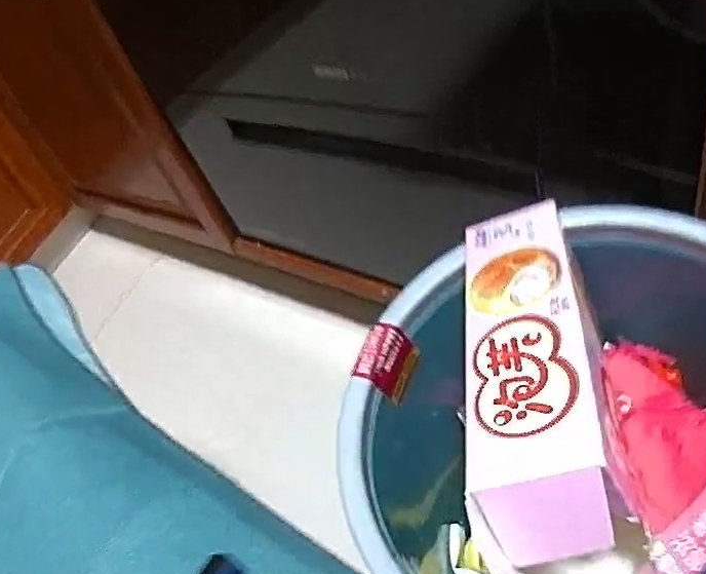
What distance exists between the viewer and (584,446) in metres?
0.18

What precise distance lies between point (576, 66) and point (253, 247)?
0.58 meters

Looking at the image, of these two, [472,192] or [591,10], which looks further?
[472,192]

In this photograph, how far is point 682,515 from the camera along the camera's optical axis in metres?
0.24

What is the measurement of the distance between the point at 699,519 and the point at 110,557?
0.801 ft

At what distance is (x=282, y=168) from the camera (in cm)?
67.8

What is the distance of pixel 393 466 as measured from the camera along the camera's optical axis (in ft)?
0.95

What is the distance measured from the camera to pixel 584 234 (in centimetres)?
30.7

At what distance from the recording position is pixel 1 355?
1.034ft

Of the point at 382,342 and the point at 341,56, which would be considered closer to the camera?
the point at 382,342

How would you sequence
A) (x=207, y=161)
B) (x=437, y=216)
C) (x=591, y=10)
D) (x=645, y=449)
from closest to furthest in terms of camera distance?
(x=645, y=449), (x=591, y=10), (x=437, y=216), (x=207, y=161)

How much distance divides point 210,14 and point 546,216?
0.39 metres

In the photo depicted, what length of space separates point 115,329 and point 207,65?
585mm

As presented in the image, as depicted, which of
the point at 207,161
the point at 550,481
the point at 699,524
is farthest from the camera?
the point at 207,161

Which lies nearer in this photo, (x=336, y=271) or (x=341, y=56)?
(x=341, y=56)

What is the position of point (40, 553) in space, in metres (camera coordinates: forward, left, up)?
(0.217, 0.131, -0.099)

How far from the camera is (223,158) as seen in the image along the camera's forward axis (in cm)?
73.8

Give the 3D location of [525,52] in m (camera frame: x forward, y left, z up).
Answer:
(0.377, -0.103, 0.153)

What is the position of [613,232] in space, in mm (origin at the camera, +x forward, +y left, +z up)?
(302, -130, 31)

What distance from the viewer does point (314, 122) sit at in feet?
1.89

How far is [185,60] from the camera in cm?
60.6

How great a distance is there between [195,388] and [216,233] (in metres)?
0.22

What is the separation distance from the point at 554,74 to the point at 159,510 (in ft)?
1.10
